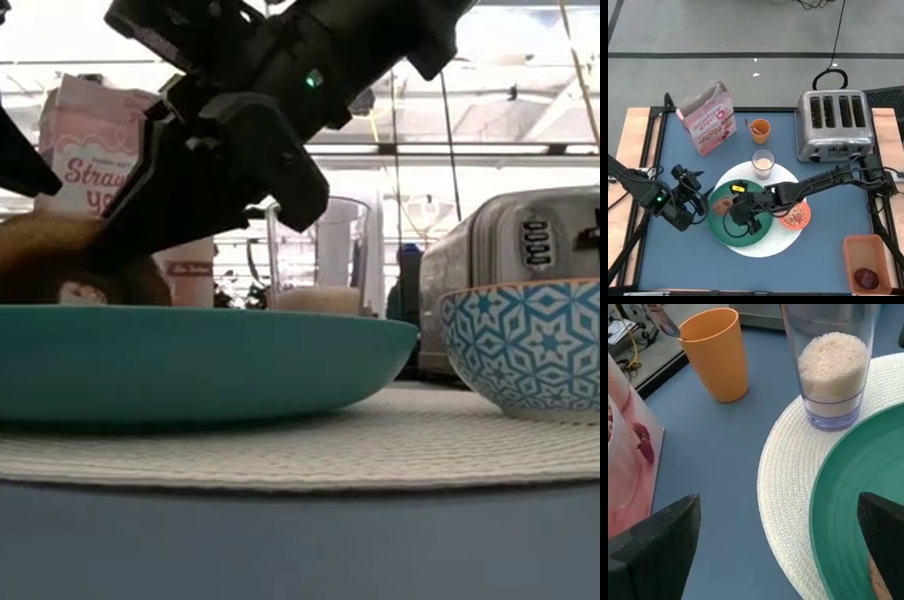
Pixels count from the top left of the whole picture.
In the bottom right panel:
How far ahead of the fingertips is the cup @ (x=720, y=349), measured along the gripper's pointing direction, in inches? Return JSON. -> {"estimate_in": 10.1}
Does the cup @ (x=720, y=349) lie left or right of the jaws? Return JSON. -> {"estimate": "left"}
